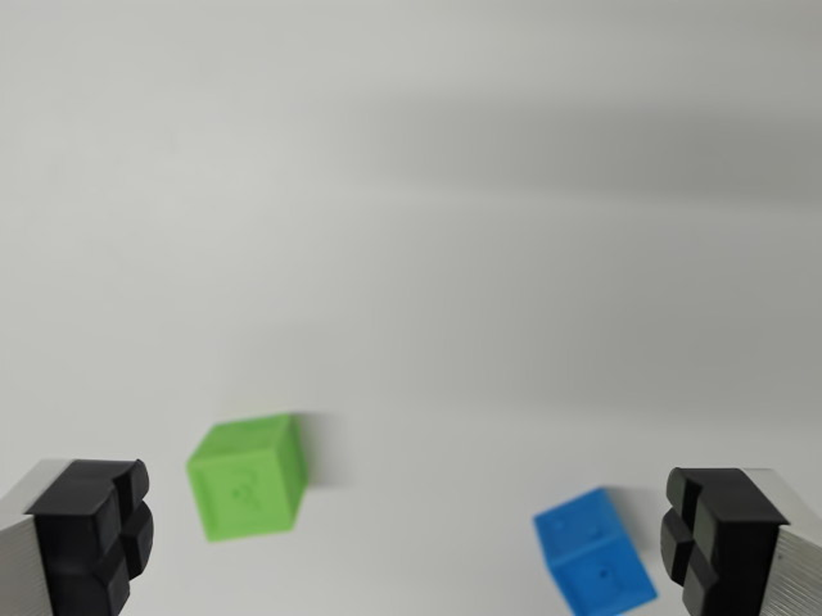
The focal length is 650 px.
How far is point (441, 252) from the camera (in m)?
0.403
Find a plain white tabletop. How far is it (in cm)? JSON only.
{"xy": [411, 231], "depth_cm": 40.0}
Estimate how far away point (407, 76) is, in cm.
37.6
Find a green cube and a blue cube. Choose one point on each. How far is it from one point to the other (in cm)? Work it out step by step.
Green cube: at (245, 475), depth ≈ 38.9 cm
Blue cube: at (594, 555), depth ≈ 40.5 cm
Offset across the image ≈ 21.8 cm
Depth offset = 40.5 - 38.9 = 1.6 cm
Total distance = √(offset across the image² + depth offset²) = √(21.8² + 1.6²) = 21.9 cm
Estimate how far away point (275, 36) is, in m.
0.371
